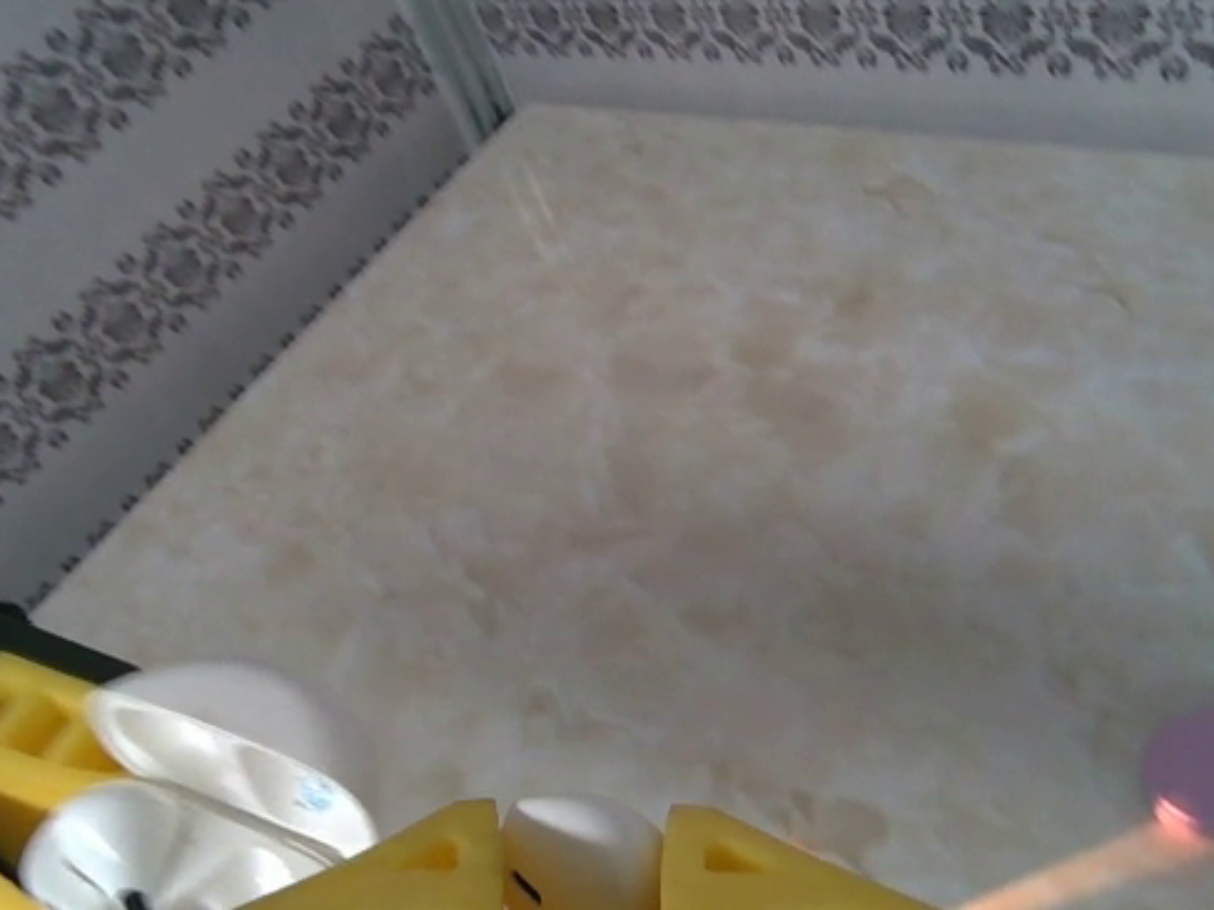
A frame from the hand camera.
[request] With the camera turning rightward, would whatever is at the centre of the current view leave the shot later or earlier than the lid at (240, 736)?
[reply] Later.
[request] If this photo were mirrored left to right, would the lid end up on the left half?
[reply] No.
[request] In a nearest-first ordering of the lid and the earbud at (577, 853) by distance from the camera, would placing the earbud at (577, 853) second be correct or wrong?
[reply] Wrong.
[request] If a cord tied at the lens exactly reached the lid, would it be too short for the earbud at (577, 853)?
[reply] No.
